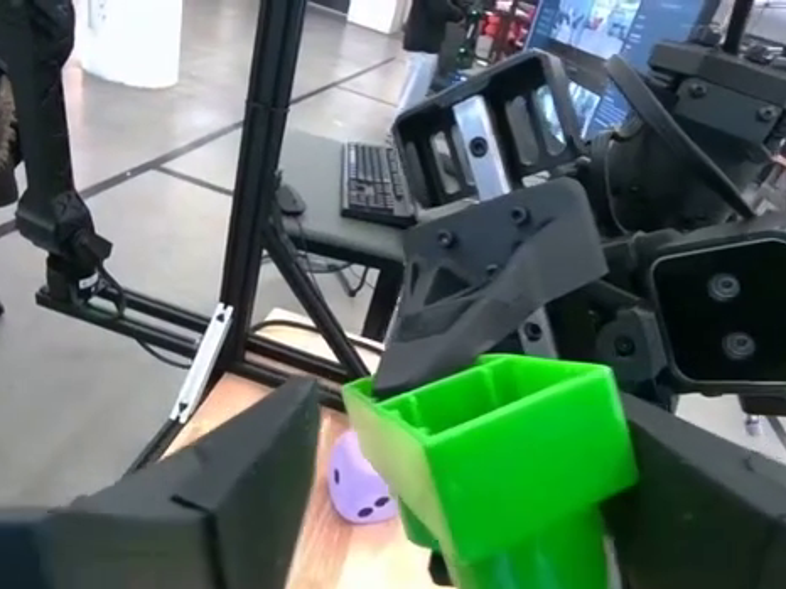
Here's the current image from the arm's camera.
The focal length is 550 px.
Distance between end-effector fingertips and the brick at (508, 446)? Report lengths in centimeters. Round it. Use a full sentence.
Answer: The Euclidean distance from the gripper fingertips to the brick at (508, 446) is 4 centimeters.
